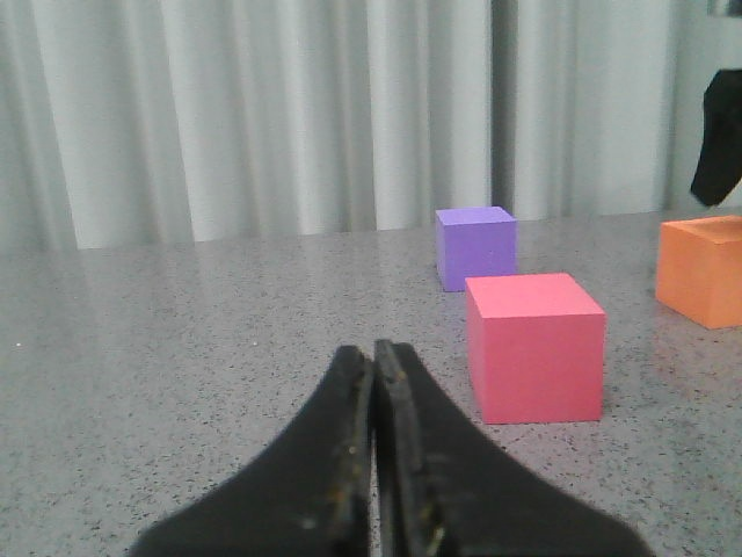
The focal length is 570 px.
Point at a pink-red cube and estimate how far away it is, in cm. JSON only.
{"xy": [535, 325], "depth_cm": 28.0}
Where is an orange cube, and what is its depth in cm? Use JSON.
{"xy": [699, 261], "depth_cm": 39.1}
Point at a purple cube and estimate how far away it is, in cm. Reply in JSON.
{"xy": [475, 237], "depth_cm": 47.8}
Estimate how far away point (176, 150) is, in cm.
69.4
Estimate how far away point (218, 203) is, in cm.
71.0
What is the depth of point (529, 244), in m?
0.611
